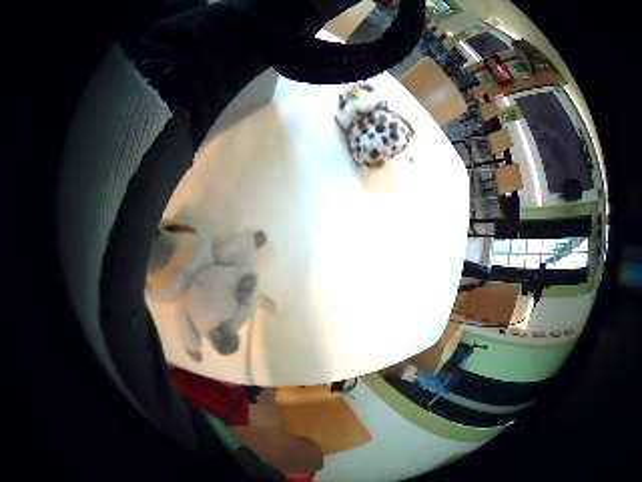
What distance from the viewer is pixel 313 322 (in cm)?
20.5

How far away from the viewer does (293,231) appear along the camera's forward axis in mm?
193

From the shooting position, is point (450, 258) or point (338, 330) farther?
point (450, 258)

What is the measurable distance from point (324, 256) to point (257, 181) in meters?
0.131

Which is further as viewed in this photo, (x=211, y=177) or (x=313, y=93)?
(x=313, y=93)

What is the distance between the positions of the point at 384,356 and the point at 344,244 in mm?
288

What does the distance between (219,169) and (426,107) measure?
3.194 feet

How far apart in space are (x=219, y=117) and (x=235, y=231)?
0.487 ft

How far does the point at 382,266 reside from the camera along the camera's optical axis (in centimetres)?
25.5

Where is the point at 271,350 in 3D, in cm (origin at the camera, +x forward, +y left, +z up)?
(17.8, 8.0, -17.6)

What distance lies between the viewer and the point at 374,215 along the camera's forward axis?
0.247 meters

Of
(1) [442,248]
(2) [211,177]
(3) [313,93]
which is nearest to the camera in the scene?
(2) [211,177]

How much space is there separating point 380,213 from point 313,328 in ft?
0.705

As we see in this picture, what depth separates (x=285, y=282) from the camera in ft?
0.619

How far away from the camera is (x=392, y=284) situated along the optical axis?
26.6 centimetres

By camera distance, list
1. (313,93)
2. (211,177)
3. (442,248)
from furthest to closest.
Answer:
(442,248), (313,93), (211,177)

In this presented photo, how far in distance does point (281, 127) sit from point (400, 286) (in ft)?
1.130

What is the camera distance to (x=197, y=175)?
0.139m

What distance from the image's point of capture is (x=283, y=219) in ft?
0.613

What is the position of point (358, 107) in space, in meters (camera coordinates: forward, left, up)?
(0.162, -0.042, 0.163)

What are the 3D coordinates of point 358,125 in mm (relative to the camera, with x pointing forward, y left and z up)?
(180, -44, 146)

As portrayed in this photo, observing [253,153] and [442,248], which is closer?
[253,153]

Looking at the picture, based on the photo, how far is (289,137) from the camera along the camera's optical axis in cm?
18.6
